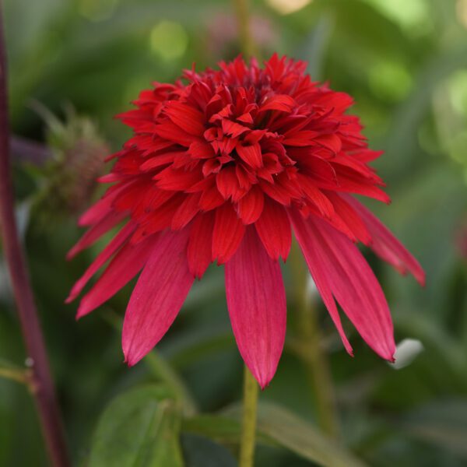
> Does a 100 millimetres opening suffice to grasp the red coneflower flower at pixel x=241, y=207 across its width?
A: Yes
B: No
A: Yes
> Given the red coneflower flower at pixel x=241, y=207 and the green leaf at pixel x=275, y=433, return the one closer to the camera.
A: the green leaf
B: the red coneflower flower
B: the red coneflower flower
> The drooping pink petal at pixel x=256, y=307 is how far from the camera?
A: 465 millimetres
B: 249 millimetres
B: 249 millimetres
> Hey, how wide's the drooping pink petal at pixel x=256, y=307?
12 millimetres
